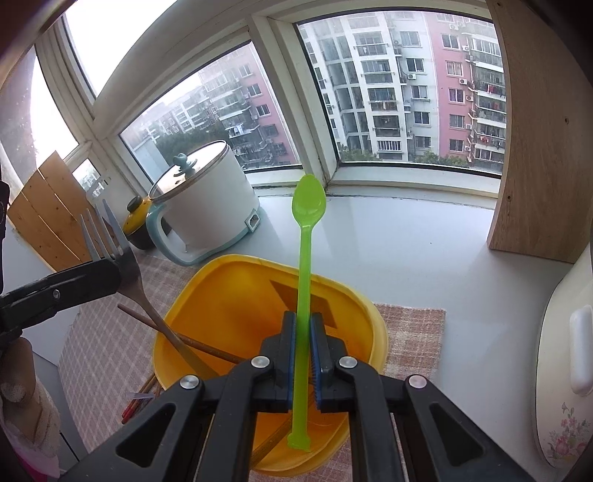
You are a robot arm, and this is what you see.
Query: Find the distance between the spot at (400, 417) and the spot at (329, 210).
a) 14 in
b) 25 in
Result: a)
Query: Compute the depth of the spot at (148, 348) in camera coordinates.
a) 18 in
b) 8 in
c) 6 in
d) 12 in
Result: d)
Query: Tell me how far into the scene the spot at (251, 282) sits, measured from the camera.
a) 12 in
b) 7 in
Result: b)
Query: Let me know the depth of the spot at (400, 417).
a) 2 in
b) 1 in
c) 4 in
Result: a)
